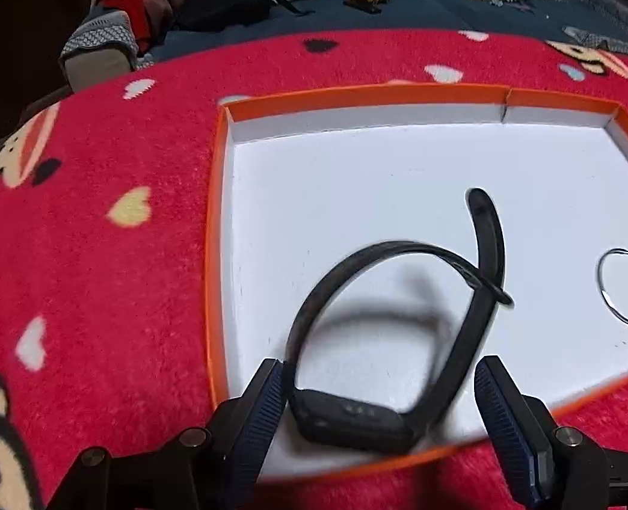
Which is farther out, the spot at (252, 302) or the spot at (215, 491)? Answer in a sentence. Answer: Comparing the spot at (215, 491) and the spot at (252, 302), the more distant object is the spot at (252, 302).
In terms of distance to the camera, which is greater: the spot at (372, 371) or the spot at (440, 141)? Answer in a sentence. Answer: Looking at the spot at (372, 371) and the spot at (440, 141), the one further back is the spot at (440, 141).
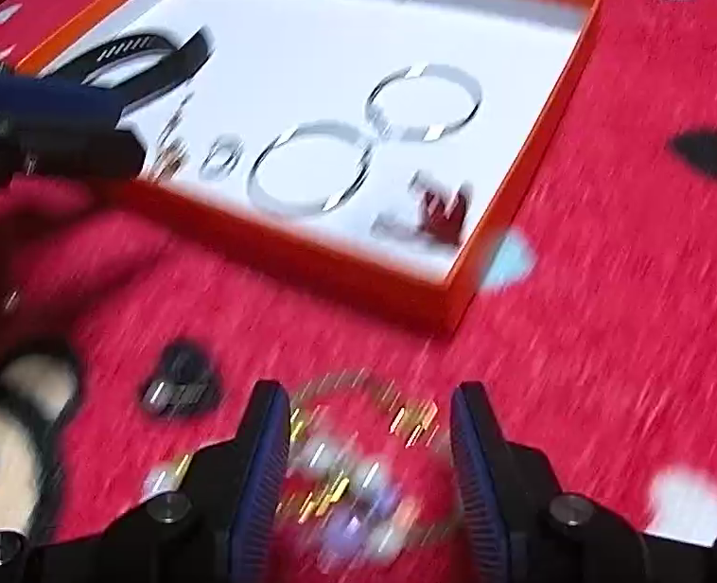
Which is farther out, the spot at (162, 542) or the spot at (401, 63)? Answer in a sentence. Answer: Comparing the spot at (401, 63) and the spot at (162, 542), the more distant object is the spot at (401, 63).
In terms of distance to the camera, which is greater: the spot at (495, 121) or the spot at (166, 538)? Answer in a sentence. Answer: Looking at the spot at (495, 121) and the spot at (166, 538), the one further back is the spot at (495, 121).
